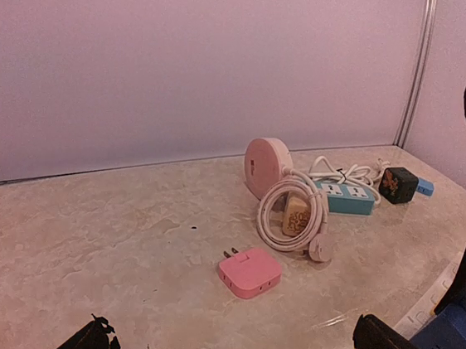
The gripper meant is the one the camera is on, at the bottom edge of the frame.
the adapter @ (249, 273) offset from the fingertips along pointing direction (meters): 0.19
forward end effector travel left to the teal power strip (meters): 0.35
the teal power strip side relative to gripper (left/right): right
